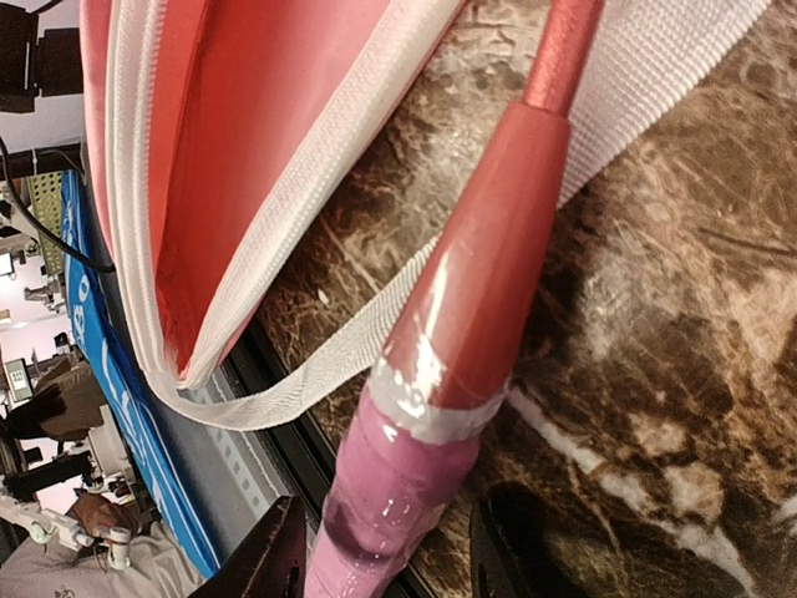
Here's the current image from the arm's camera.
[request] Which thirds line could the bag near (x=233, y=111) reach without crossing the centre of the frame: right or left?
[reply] Left
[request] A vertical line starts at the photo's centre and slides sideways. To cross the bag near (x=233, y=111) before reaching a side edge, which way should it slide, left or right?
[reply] Left
